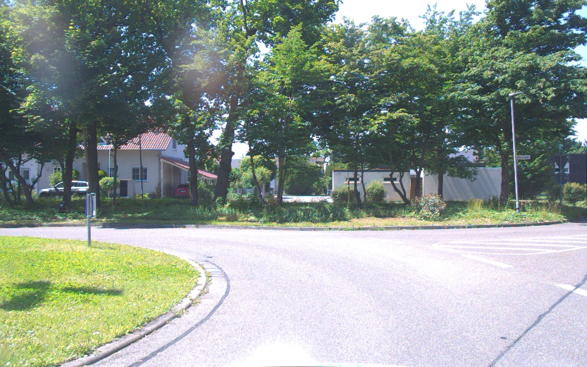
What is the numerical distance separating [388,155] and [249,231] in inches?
471

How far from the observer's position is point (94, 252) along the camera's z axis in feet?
32.0

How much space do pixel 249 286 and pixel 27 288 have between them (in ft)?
9.48

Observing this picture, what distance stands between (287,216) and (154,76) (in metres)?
11.1

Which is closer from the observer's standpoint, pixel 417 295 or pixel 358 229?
pixel 417 295

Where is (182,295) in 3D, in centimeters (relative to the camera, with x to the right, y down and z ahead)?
(-145, 137, 617)

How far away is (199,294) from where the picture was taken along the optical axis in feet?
21.5

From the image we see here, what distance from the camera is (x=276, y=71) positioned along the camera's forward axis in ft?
66.4

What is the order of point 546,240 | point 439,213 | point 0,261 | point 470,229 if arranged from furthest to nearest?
point 439,213 > point 470,229 > point 546,240 > point 0,261

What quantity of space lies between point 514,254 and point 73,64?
17048mm

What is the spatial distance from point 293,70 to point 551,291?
15.1 metres

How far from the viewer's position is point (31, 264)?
7650 mm

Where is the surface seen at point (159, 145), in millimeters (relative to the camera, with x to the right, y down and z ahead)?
(-11985, -2907, 42661)

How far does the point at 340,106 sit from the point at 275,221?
6.47m

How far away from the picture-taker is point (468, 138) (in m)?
24.1

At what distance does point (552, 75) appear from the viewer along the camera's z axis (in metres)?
20.9

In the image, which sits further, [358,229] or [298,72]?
[298,72]

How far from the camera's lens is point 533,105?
24.7 metres

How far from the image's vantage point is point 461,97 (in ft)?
71.9

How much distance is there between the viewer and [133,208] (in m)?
25.5

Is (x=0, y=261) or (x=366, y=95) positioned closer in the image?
(x=0, y=261)

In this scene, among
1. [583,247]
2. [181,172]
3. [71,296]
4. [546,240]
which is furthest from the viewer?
[181,172]

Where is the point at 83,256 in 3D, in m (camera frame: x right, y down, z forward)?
(-3.85, 1.29, 8.83)
